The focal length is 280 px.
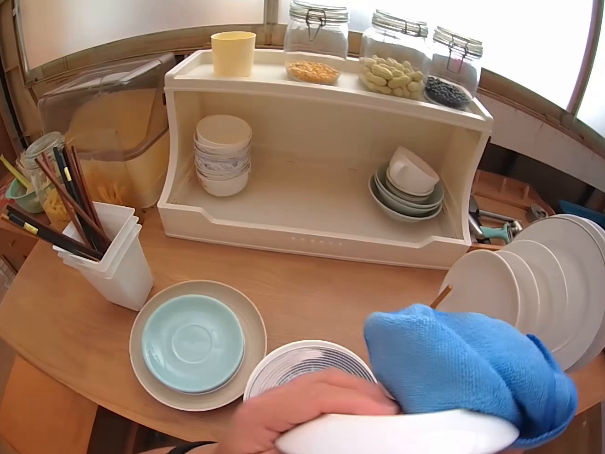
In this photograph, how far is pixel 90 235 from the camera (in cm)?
32.4

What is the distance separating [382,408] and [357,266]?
1.162ft

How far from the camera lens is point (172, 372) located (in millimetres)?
308

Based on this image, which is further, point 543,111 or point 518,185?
point 518,185

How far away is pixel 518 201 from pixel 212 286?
0.801m

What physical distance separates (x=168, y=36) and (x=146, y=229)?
0.440 m

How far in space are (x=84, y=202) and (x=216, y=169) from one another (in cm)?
24.7

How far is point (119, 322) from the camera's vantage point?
35.7cm

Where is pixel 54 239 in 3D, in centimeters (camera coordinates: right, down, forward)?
(-30.1, 1.4, 24.7)

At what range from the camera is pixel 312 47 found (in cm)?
38.4

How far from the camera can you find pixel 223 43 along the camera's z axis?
37.7 cm

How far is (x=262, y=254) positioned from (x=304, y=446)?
385 millimetres

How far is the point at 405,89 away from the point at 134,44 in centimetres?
60.3

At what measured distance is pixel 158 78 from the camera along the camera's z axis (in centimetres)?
46.1

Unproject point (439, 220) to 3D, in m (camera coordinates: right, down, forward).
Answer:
(0.289, -0.014, 0.551)

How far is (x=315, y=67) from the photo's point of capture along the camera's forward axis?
1.399 feet

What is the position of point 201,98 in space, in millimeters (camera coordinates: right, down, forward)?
(-224, -291, 564)

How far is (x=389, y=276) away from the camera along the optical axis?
0.459m

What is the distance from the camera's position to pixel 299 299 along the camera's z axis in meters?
0.423
